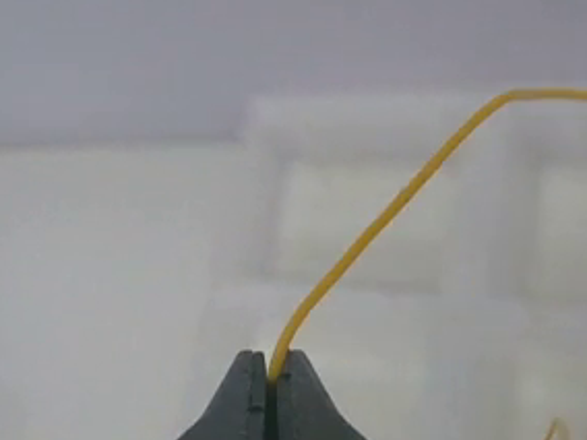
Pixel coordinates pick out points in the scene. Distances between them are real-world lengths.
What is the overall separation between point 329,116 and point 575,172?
13.9cm

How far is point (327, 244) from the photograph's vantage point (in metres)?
0.508

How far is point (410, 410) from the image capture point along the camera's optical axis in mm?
453

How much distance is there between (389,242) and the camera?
0.489 meters

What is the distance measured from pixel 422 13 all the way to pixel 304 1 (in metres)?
0.055

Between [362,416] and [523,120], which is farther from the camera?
[362,416]

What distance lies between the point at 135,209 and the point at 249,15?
9.33 inches

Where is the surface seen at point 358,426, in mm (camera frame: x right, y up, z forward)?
(38, -120, 463)

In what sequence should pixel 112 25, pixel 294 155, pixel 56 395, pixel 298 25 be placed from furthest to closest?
pixel 56 395 > pixel 294 155 > pixel 112 25 > pixel 298 25

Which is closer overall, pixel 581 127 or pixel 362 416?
pixel 581 127

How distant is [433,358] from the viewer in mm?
380

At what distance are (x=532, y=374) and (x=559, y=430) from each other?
0.032m

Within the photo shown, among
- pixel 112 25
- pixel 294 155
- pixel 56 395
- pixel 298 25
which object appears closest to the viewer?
pixel 298 25

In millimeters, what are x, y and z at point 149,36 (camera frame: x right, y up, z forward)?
(-78, 100, 444)

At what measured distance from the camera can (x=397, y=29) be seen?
392 mm

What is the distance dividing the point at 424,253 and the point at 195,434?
384 millimetres

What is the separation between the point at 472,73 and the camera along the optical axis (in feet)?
1.375

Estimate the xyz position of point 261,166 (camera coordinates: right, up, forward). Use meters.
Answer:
(-0.021, 0.034, 0.523)

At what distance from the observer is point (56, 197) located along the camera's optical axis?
2.111 feet

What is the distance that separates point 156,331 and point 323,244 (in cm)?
13.7

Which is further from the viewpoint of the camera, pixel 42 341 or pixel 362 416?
pixel 42 341

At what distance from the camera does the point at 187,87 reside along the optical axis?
1.641 ft

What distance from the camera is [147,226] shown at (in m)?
0.588
